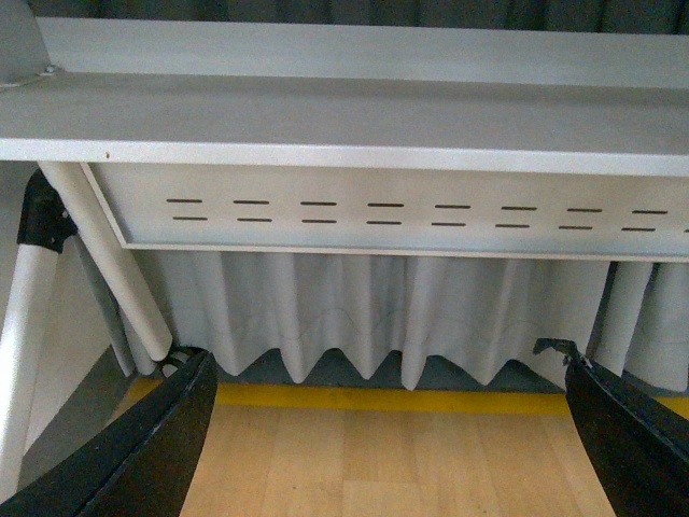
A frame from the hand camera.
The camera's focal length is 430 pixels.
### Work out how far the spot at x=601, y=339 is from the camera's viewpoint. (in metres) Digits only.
0.754

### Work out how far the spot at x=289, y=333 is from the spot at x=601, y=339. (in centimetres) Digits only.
55.1

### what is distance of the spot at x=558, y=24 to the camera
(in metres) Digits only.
0.555

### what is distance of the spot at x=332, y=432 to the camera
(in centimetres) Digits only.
75.0

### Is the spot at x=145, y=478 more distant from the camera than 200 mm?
no

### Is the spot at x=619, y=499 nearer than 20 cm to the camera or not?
yes

